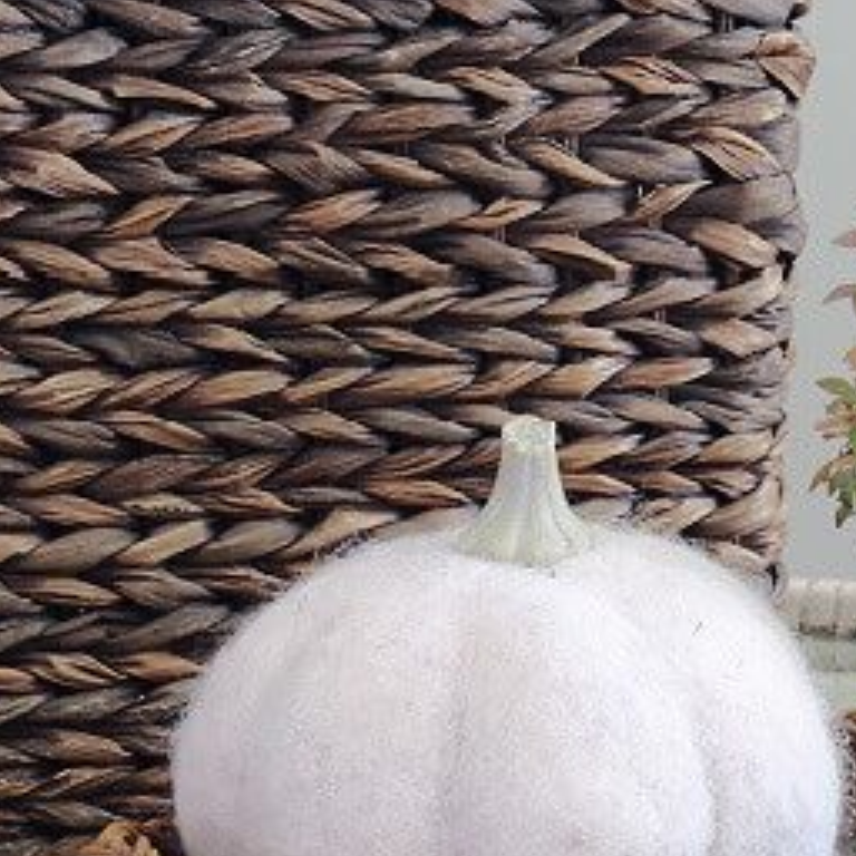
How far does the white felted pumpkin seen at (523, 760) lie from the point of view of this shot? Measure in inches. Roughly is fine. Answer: Close to 48 inches.
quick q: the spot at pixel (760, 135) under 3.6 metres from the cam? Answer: Yes
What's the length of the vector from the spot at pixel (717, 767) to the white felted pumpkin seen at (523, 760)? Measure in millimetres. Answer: The distance is about 52 millimetres.
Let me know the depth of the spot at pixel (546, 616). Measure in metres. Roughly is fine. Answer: 1.23 metres, roughly.
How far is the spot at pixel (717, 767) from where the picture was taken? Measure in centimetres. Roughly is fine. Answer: 124 centimetres.
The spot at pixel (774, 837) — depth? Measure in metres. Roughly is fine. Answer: Approximately 1.25 metres.
